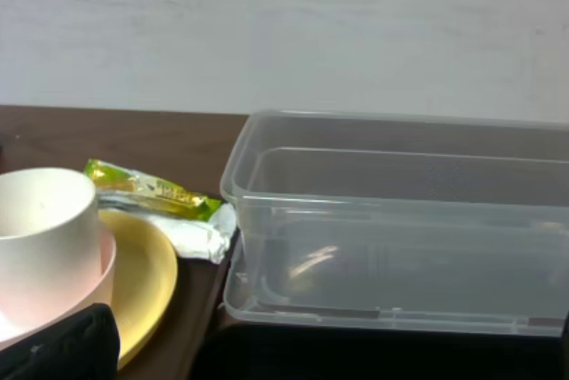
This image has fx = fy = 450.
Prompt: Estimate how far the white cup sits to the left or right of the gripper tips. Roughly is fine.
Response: 0.16 m to the left

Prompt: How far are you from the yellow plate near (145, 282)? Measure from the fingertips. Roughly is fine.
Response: about 0.26 m

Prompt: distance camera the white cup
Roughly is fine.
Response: about 0.24 m

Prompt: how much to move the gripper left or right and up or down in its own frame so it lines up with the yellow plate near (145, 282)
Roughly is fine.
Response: 0.13 m to the left and 0.12 m down

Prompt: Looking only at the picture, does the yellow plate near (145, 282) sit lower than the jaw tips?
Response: no

